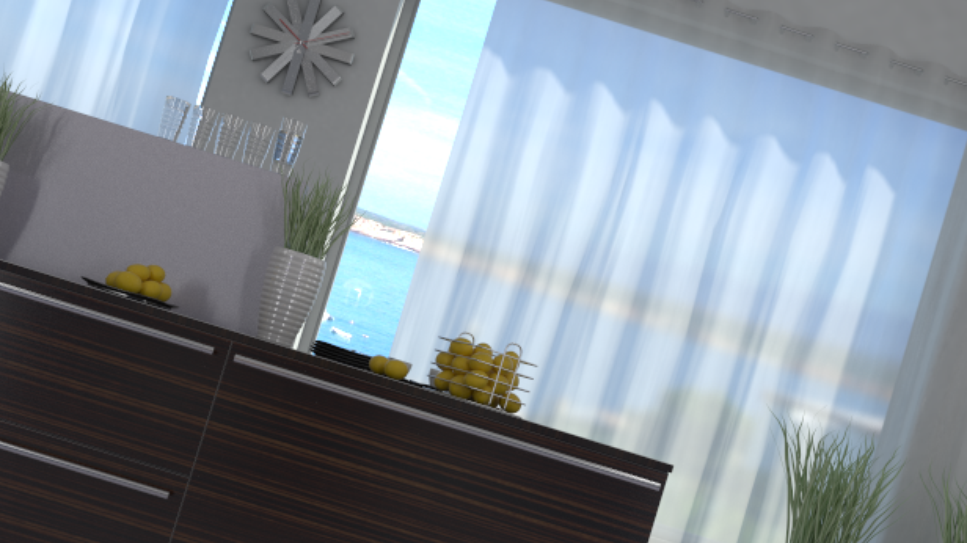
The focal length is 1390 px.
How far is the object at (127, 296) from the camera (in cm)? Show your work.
Opposite edges: (82, 281), (177, 311)
Real span ≈ 25.5 cm
Span in the image = √((177 − 82)² + (311 − 281)²) = 100 px
Distance = focal length × real span ÷ span in the image = 1390 × 25.5 ÷ 100 = 354.4 cm
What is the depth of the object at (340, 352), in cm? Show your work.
Opposite edges: (312, 345), (368, 363)
Real span ≈ 17.0 cm
Span in the image = √((368 − 312)² + (363 − 345)²) = 59 px
Distance = focal length × real span ÷ span in the image = 1390 × 17.0 ÷ 59 = 400.5 cm
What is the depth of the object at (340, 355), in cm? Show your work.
Opposite edges: (312, 346), (369, 363)
Real span ≈ 17.1 cm
Span in the image = √((369 − 312)² + (363 − 346)²) = 59 px
Distance = focal length × real span ÷ span in the image = 1390 × 17.1 ÷ 59 = 402.9 cm
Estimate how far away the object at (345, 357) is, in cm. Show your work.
Opposite edges: (312, 346), (370, 363)
Real span ≈ 17.4 cm
Span in the image = √((370 − 312)² + (363 − 346)²) = 60 px
Distance = focal length × real span ÷ span in the image = 1390 × 17.4 ÷ 60 = 403.1 cm
